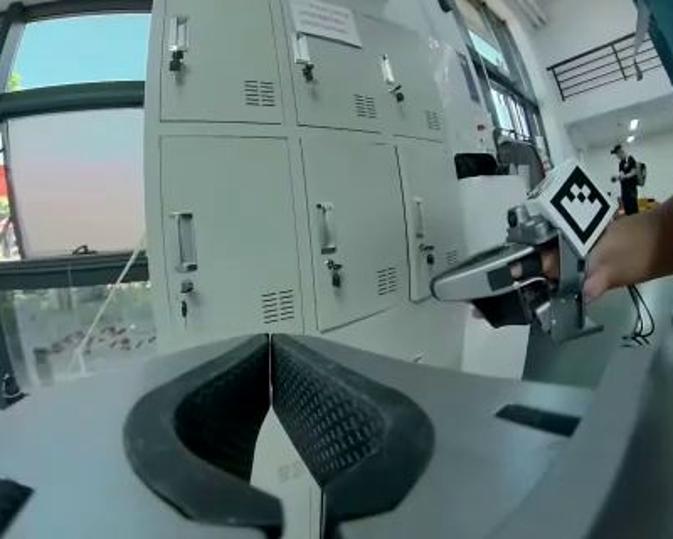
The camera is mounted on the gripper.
What's the depth of the point at (434,359) in this frame?
Options: 48.6 centimeters | 174.7 centimeters | 92.2 centimeters | 25.7 centimeters
-> 92.2 centimeters
What's the depth of the point at (281,167) in this frame?
Options: 51.2 centimeters | 112.1 centimeters
-> 51.2 centimeters
What's the depth of the point at (382,273) in this frame?
Options: 44.4 centimeters | 114.9 centimeters | 71.5 centimeters | 27.6 centimeters
-> 71.5 centimeters
What's the depth of the point at (54,186) in this frame?
Options: 46.0 centimeters | 72.2 centimeters | 113.1 centimeters
-> 72.2 centimeters
What's the depth of the point at (81,127) in this frame?
Options: 73.2 centimeters | 155.4 centimeters | 330.0 centimeters
-> 73.2 centimeters
